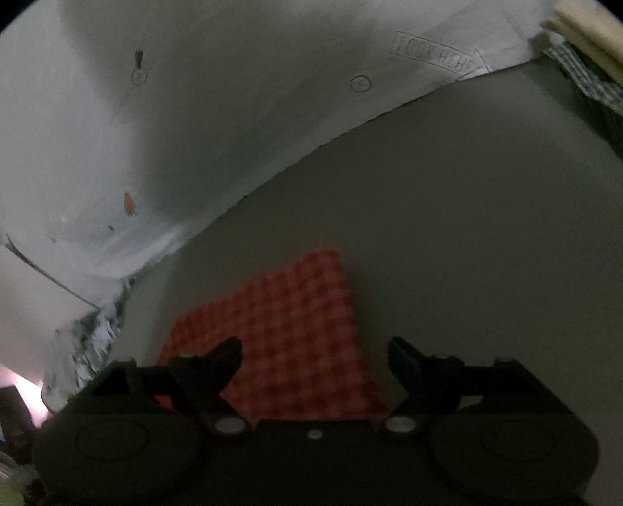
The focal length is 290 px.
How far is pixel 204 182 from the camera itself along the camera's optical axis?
1.462 ft

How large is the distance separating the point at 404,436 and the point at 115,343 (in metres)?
0.769

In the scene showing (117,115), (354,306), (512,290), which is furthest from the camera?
(117,115)

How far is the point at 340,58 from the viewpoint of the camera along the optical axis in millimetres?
293

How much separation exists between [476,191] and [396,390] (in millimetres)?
171

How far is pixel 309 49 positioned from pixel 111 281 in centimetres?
78.2

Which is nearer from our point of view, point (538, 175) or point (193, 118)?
point (538, 175)

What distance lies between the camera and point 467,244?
19.5 cm

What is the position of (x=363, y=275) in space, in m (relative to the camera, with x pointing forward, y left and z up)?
(0.243, -0.038, -0.003)

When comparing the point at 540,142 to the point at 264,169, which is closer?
the point at 540,142

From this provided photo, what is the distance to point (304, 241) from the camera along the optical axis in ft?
1.038

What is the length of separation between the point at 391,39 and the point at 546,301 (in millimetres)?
334

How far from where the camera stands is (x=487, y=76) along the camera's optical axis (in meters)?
0.275

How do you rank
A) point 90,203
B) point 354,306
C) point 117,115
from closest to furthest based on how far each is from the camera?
point 354,306
point 117,115
point 90,203

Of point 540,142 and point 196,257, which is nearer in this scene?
point 540,142

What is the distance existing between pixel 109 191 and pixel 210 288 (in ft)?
1.043

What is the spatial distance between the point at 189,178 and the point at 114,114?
181mm

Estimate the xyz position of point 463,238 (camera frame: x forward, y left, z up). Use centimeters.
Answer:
(20.1, -11.1, 2.6)

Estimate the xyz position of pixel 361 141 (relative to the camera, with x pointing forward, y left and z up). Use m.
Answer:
(0.358, -0.059, 0.174)

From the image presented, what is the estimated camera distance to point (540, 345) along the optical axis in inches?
5.10

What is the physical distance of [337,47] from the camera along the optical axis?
0.913 ft

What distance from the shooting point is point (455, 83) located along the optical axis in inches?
12.07

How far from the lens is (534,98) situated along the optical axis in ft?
0.696
